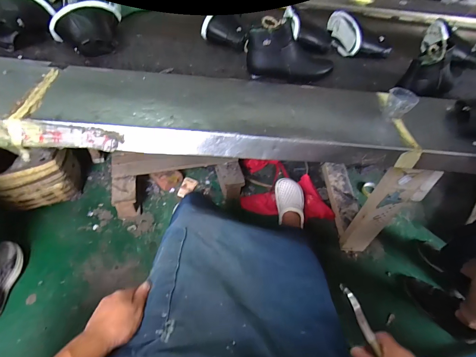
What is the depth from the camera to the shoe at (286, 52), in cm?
80.9
